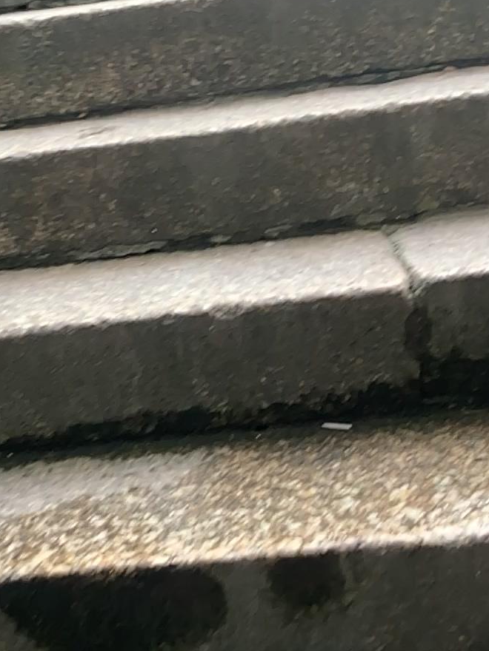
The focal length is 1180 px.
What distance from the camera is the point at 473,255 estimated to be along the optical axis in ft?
4.95

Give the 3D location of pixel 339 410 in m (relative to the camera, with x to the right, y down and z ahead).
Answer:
(0.12, 0.11, 1.49)

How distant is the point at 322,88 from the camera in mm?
1924

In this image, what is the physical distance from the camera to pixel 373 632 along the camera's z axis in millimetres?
1214

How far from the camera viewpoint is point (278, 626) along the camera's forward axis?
122 cm

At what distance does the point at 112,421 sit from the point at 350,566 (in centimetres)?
44

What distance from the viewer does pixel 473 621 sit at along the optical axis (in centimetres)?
121

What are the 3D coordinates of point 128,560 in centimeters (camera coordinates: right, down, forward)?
(-12, 24, 120)

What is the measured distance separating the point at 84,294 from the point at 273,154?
35cm

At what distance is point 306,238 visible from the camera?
1.68 metres

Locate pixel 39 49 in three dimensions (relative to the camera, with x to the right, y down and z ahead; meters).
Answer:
(-0.34, -0.46, 1.96)

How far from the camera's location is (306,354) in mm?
1476

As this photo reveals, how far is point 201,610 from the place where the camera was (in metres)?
1.21

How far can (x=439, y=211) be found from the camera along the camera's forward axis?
171cm
